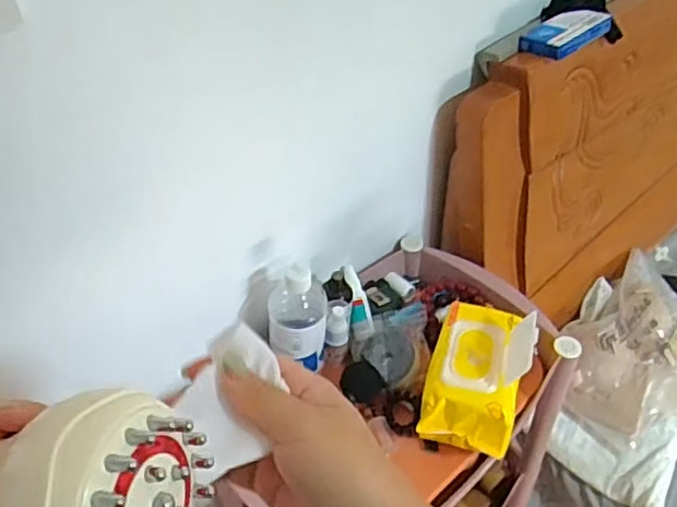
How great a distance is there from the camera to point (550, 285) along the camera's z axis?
1.07 m

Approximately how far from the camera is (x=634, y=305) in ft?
3.71

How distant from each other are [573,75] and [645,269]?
1.596 feet

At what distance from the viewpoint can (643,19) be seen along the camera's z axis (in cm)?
93.7

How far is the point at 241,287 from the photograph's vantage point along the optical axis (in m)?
0.77

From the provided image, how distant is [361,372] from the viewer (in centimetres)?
82.5

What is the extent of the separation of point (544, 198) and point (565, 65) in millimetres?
195

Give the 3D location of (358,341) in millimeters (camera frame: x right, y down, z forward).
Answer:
(27, 116, 871)

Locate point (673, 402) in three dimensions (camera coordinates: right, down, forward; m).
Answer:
(0.538, 0.240, 1.061)

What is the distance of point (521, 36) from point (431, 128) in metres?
0.16

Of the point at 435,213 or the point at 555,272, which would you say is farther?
the point at 555,272

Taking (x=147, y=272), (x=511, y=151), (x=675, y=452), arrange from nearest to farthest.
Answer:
1. (x=147, y=272)
2. (x=511, y=151)
3. (x=675, y=452)

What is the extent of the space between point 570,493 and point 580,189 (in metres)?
0.50

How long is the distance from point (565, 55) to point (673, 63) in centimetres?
36.9

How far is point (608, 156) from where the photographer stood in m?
1.05

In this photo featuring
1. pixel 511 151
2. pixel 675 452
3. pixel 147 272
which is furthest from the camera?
pixel 675 452

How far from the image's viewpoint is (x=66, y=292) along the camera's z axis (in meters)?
0.62

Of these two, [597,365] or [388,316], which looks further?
[597,365]

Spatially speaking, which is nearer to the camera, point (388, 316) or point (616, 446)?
point (388, 316)

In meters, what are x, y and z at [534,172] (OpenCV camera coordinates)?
(0.272, -0.113, 0.917)

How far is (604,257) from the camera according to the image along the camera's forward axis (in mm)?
1190

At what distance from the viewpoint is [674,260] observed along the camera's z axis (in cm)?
138.5

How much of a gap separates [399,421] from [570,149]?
1.547ft
